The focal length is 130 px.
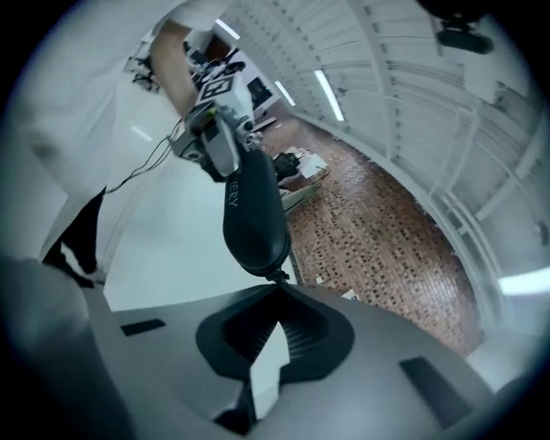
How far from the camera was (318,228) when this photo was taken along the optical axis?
7.543ft

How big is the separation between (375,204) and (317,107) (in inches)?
148.18

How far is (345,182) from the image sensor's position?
2325mm

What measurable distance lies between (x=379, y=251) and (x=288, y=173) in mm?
2043

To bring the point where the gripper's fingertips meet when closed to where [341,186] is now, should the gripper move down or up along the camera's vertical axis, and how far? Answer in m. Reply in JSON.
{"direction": "up", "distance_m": 0.667}

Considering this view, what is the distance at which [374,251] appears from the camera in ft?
5.267

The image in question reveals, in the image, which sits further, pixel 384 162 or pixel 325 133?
pixel 325 133

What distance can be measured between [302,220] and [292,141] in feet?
10.028

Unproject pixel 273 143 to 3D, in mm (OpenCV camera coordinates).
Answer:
(-170, -3044, 4826)

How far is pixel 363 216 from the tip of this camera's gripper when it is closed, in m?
2.282

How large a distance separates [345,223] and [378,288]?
3.621 ft

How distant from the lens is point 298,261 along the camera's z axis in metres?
2.253

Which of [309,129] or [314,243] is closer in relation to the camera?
[314,243]

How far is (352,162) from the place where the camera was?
7.862ft

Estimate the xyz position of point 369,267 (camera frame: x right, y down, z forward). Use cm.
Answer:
(130.3, 70.0, 155.3)

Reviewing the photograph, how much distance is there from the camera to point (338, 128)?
304.8 centimetres

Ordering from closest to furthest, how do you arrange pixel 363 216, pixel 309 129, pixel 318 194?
pixel 363 216 → pixel 318 194 → pixel 309 129

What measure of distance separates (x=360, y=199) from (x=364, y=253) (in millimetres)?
920

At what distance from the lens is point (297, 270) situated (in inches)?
86.51

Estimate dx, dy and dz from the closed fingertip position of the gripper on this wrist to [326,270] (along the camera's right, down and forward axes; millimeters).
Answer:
(771, 771, 1807)

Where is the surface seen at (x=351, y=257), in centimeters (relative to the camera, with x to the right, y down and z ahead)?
(111.6, 59.0, 176.6)

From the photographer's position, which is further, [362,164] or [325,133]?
[325,133]

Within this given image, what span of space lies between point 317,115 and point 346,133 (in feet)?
6.106

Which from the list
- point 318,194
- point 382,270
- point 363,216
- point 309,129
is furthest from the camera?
point 309,129

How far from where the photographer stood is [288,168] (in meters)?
2.381

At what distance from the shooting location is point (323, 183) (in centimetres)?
263.6
